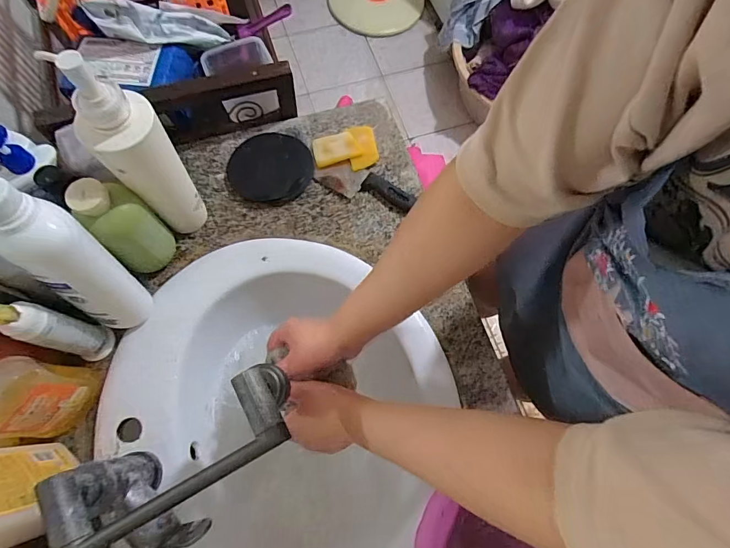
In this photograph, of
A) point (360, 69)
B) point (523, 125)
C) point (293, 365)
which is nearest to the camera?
point (523, 125)

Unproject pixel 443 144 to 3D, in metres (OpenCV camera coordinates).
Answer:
(0.286, -0.473, 1.513)

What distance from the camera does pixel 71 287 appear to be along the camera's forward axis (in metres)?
0.424

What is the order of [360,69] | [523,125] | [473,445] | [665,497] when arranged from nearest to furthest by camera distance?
[665,497] < [523,125] < [473,445] < [360,69]

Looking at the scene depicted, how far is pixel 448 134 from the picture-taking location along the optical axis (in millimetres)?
1529

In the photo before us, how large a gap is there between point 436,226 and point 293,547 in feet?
1.345

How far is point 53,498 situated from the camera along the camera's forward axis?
1.073ft

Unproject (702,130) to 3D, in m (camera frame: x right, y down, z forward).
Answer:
(0.167, -0.071, 0.204)

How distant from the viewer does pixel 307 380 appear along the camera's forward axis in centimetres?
46.3

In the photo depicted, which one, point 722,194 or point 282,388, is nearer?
point 722,194

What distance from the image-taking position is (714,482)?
19.8cm

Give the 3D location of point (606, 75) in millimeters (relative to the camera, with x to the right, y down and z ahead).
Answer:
(136, -112, 233)

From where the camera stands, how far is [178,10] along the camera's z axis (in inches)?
24.22

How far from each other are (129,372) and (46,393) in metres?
0.091

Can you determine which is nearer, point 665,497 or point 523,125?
point 665,497

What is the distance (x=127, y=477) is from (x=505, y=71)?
1.358m

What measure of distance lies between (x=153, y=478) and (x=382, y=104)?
0.618 meters

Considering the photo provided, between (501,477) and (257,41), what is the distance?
2.255 ft

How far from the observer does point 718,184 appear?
0.235 metres

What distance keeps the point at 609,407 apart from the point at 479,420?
0.232m

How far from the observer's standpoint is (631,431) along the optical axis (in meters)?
0.267

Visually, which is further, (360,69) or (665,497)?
(360,69)

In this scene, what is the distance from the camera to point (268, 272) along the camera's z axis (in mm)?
573
